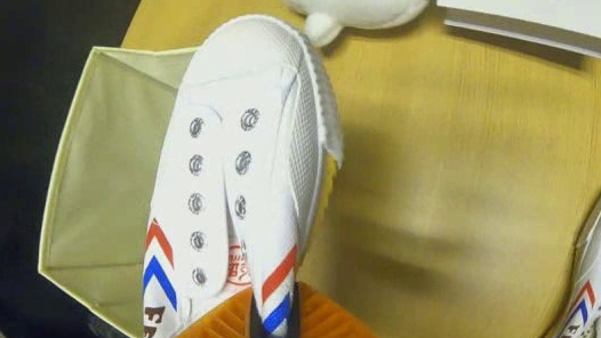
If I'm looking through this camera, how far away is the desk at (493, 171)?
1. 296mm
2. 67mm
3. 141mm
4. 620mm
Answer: 1
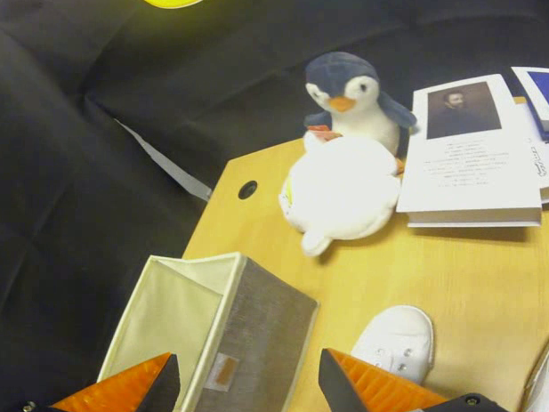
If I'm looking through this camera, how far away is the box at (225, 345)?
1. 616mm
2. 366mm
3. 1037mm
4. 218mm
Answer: 4
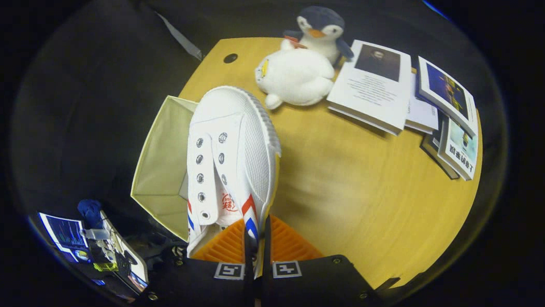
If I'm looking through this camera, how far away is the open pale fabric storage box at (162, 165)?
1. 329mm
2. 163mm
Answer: 1
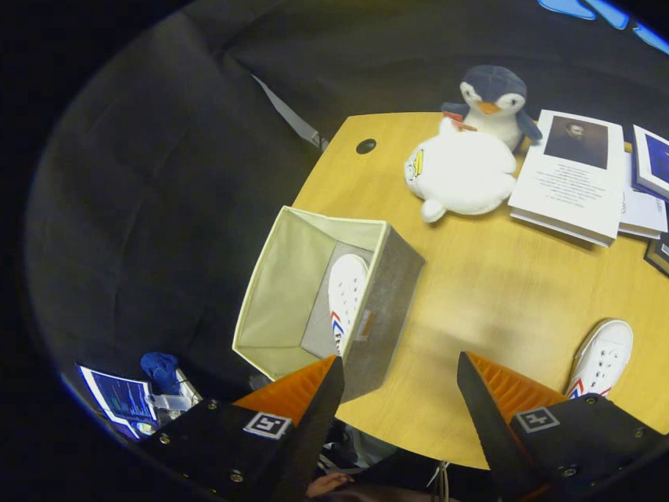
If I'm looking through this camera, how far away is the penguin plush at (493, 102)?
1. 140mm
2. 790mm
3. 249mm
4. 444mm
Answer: 3
